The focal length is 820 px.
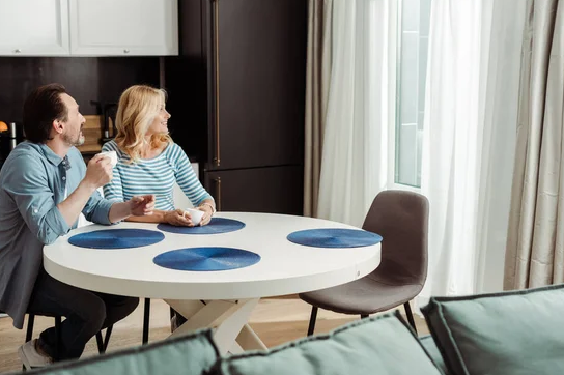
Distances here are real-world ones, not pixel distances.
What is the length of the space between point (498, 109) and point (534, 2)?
56 centimetres

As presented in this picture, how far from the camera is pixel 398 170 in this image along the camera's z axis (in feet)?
15.1

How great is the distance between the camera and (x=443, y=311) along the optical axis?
180 cm

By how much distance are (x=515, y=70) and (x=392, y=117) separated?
40.4 inches

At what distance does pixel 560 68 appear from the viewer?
3.25 metres

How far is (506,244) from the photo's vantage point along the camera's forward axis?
3.60 m

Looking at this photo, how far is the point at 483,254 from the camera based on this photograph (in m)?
3.88

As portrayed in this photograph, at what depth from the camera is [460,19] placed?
3.87m

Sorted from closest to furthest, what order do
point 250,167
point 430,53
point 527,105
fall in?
point 527,105 < point 430,53 < point 250,167

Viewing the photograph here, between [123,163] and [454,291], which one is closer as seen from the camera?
[123,163]

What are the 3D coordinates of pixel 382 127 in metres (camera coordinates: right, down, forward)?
(0.56, -0.33, 4.55)

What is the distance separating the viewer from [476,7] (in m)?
3.78

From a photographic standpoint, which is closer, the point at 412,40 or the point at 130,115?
the point at 130,115

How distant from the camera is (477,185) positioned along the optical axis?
154 inches

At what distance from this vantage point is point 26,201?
9.37ft

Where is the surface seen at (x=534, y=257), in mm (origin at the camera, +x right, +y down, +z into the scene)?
(1044, 289, 3390)

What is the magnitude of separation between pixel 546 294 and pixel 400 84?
271 centimetres

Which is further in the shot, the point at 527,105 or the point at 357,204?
the point at 357,204

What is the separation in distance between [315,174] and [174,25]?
1.24 metres

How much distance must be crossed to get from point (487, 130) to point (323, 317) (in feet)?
4.34

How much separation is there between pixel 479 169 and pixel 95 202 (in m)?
1.79

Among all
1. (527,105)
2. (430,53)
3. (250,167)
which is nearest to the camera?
(527,105)

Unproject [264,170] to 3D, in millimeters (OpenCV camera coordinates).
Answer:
(-104, -104, 4956)
